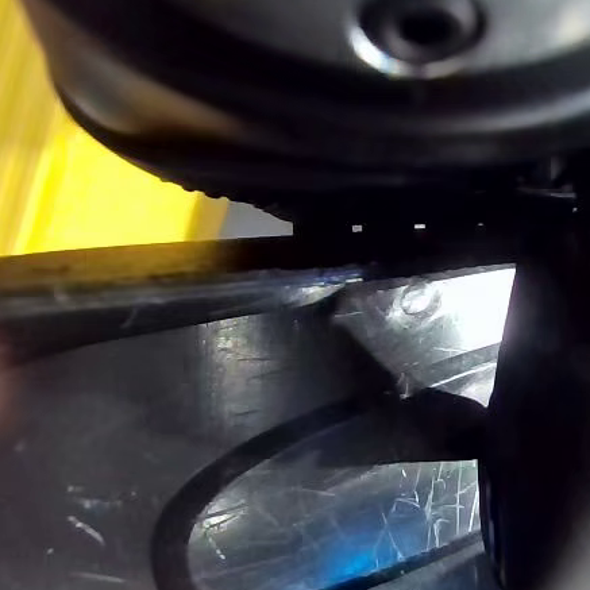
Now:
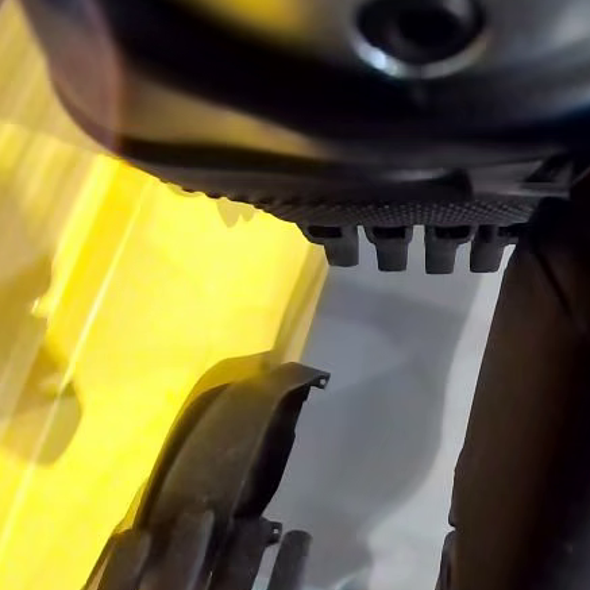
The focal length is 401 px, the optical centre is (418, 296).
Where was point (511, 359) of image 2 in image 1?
on the gripper
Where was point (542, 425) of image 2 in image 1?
on the gripper
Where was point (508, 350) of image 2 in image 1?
on the gripper
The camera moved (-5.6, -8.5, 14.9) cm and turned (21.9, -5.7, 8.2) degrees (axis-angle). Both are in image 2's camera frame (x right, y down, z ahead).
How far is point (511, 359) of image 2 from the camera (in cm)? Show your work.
Match in image 1: it moves with the camera, so can't triangulate
Depth by eye ≈ 6.7 cm
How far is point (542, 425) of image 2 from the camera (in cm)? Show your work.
Match in image 1: it moves with the camera, so can't triangulate
Depth by eye ≈ 5.8 cm
